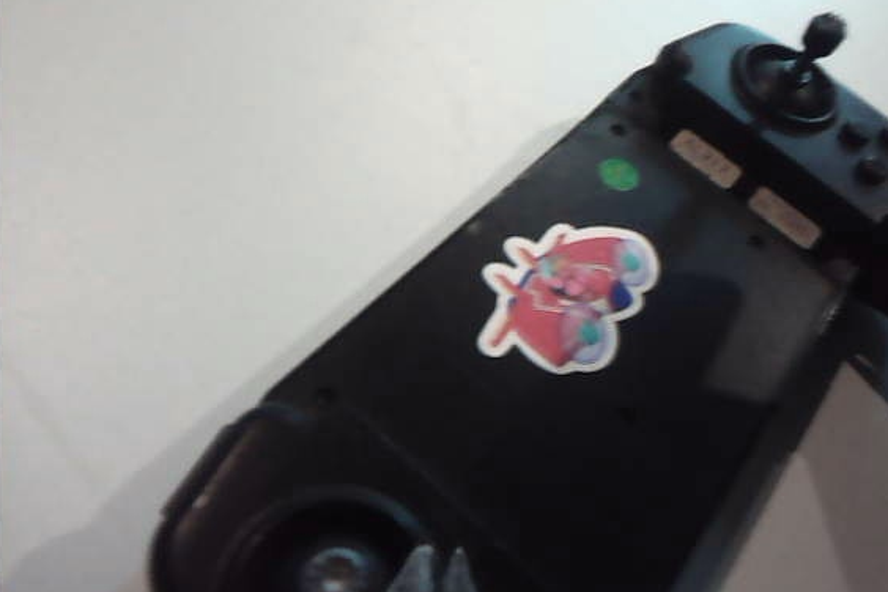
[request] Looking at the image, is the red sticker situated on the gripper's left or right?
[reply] right
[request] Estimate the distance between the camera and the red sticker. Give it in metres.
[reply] approx. 0.160 meters
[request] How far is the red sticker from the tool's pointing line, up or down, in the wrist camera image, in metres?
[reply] 0.005 meters up
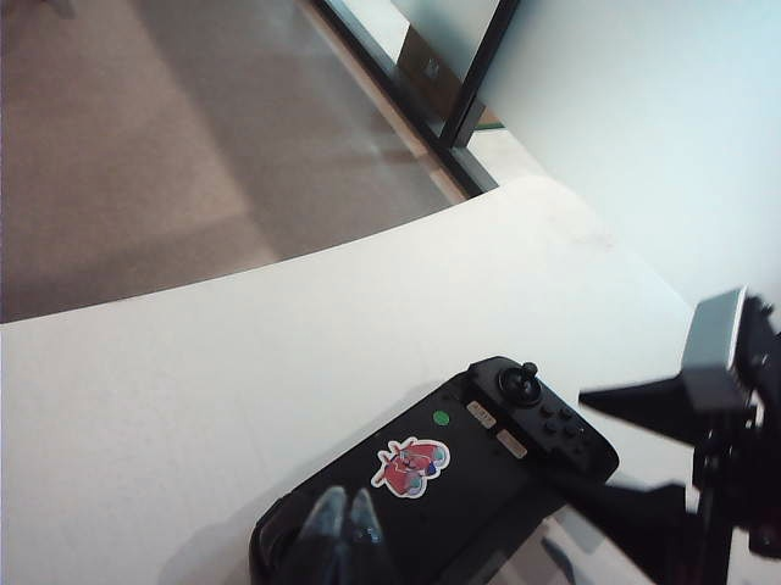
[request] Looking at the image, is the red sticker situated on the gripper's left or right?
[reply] right
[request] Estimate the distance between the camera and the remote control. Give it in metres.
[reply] approx. 0.324 meters
